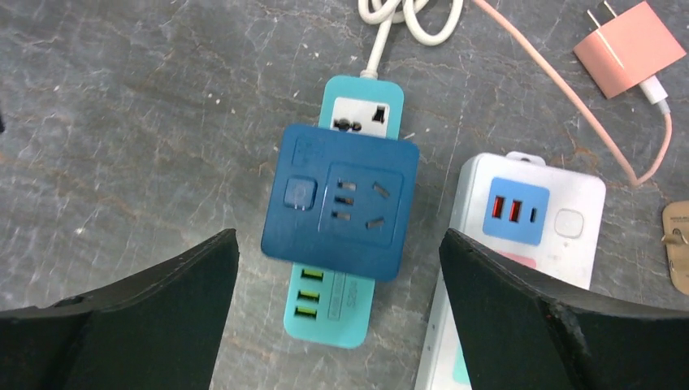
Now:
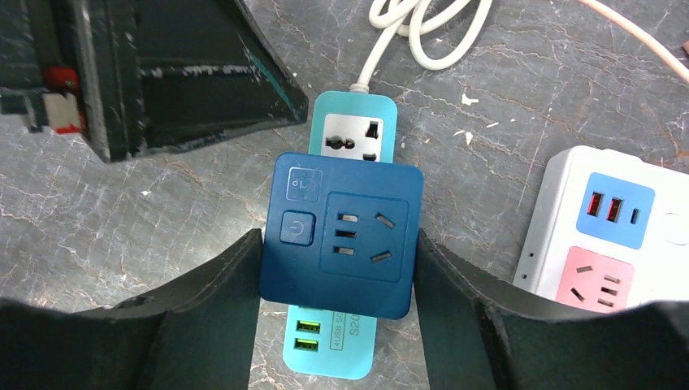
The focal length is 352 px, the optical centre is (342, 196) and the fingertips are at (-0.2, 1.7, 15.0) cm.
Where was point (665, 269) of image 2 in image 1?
[561, 260]
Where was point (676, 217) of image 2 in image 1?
[568, 212]
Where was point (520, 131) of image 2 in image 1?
[435, 140]
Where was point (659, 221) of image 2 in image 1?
[554, 217]
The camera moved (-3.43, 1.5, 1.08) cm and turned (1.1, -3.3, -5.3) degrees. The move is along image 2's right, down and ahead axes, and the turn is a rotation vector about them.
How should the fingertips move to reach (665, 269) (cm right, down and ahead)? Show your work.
Same point in image 1: (561, 260)
Lens distortion: small
Corrected for the turn = (561, 260) rotated by (-1.1, 3.3, 5.3) degrees = (584, 291)
Shift in x = 584 - 665 = -81 px
Pixels from centre = 584 - 342 = 242 px
Depth = (focal length * move right - pixels from centre * move ahead) / shift = (352 * (-3.43) - 242 * 1.08) / (-81) = (-1207.36 - 261.36) / (-81) = -1468.72 / (-81) = 18.1 cm
Right of the camera: about 16.8 cm
Down from the camera: about 3.8 cm
From the fingertips = (right, down, depth) - fingertips = (16.8, 3.8, 18.1) - (-0.2, 1.7, 15.0) = (17.0, 2.1, 3.1) cm
If I closed now, would that point be between the fingertips? no
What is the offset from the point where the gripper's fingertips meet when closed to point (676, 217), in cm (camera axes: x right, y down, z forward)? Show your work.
Same point in image 1: (568, 212)
Lens distortion: small
Corrected for the turn = (568, 212) rotated by (-1.1, 3.3, 5.3) degrees = (595, 242)
Shift in x = 595 - 676 = -81 px
Pixels from centre = 595 - 342 = 253 px
Depth = (focal length * move right - pixels from centre * move ahead) / shift = (352 * (-3.43) - 253 * 1.08) / (-81) = (-1207.36 - 273.24) / (-81) = -1480.6 / (-81) = 18.3 cm
Right of the camera = (x - centre x) * depth / focal length = (676 - 342) * 18.3 / 352 = 17.4 cm
Down from the camera = (y - centre y) * depth / focal length = (217 - 196) * 18.3 / 352 = 1.1 cm
From the fingertips = (right, down, depth) - fingertips = (17.4, 1.1, 18.3) - (-0.2, 1.7, 15.0) = (17.6, -0.6, 3.3) cm
If I closed now, would that point be between the fingertips? no
